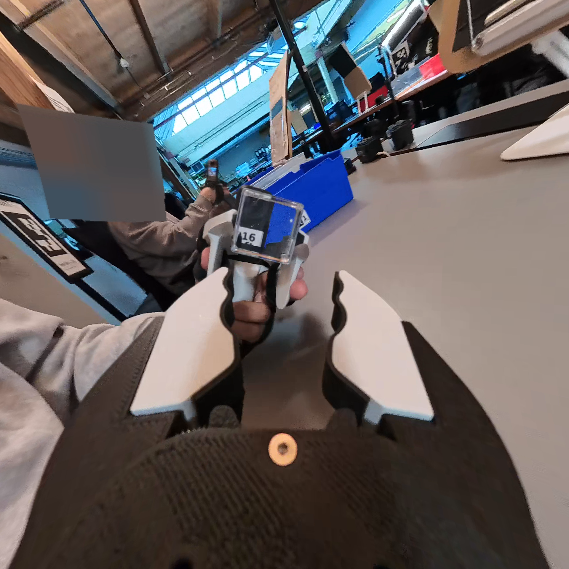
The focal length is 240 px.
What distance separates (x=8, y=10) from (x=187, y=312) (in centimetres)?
418.8

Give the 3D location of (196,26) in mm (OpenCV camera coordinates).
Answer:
(-1615, -4763, 4403)

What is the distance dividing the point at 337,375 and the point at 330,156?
0.536 meters

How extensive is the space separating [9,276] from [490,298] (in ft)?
14.551

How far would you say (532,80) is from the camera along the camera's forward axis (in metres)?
1.352

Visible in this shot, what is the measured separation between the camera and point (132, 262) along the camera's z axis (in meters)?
1.098

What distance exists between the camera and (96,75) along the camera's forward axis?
402.8 centimetres

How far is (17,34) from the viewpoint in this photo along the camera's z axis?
2.676 m

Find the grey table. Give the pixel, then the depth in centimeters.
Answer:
[446, 261], 23.2 centimeters

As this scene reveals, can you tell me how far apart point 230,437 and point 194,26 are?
6.660 metres

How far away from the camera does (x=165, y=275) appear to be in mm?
1112

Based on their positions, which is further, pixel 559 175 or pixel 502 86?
pixel 502 86

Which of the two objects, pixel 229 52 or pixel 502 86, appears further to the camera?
pixel 229 52

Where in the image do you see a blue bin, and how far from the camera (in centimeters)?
(317, 188), 48.1 centimeters

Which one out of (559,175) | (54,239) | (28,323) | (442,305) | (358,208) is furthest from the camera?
(54,239)

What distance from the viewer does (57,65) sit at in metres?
3.406

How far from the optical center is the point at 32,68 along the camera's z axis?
314.6 cm

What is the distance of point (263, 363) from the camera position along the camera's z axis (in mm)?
258

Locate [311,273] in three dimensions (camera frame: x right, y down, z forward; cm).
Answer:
(4.1, -1.6, 35.8)
